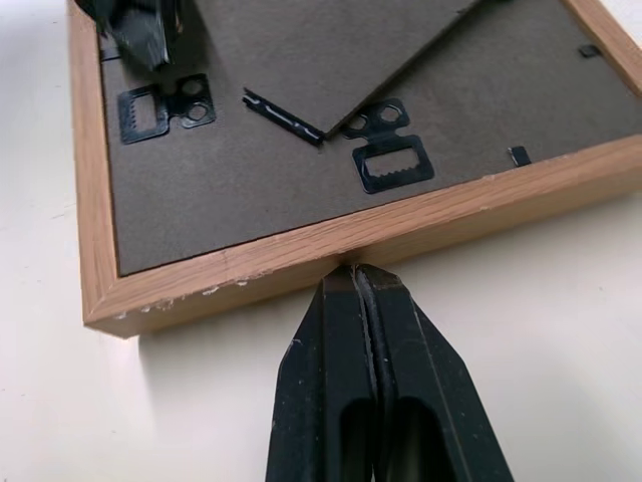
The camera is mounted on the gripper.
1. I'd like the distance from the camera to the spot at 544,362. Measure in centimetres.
About 9.9 cm from the camera.
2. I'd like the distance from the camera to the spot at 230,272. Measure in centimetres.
About 9.1 cm from the camera.
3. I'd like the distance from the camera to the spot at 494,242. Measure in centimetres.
About 11.6 cm from the camera.
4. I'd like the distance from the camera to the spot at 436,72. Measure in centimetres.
About 11.9 cm from the camera.
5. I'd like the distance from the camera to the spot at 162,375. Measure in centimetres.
About 10.4 cm from the camera.
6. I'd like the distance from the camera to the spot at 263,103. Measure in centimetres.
About 11.5 cm from the camera.
